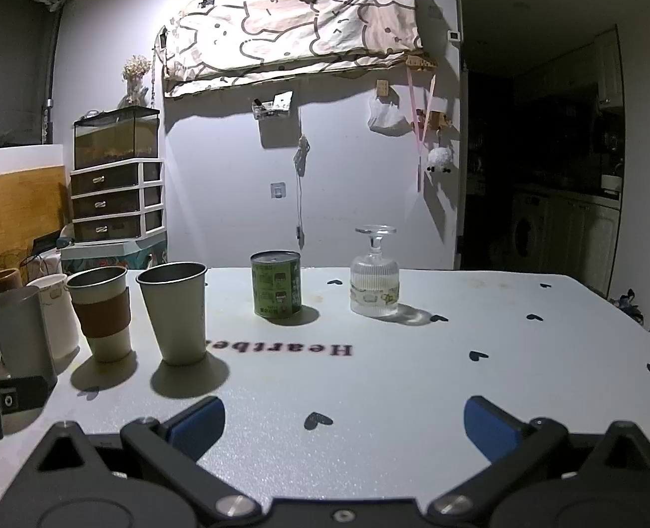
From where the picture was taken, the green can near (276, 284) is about 50.1 cm away.
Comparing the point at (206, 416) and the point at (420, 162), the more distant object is the point at (420, 162).
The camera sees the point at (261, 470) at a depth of 23.8 cm.
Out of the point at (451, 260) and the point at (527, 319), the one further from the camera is the point at (451, 260).
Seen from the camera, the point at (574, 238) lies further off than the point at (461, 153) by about 77.6 cm.
